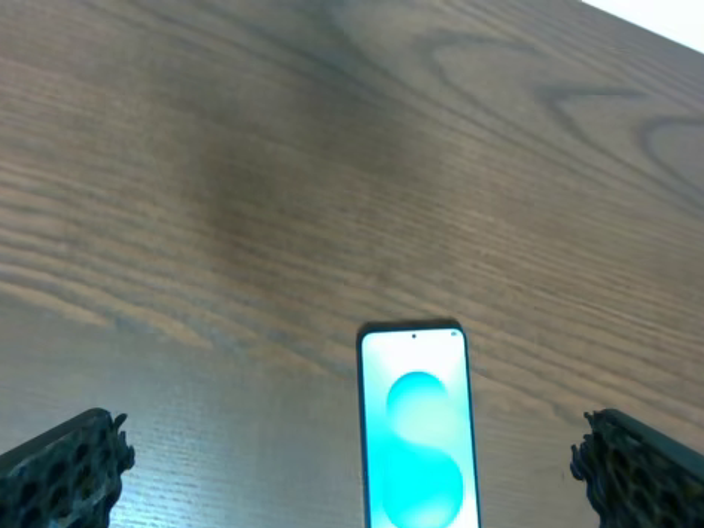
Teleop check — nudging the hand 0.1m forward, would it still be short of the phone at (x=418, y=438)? Yes.
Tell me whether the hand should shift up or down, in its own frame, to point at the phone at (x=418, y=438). Down.
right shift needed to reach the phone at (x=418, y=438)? Yes.
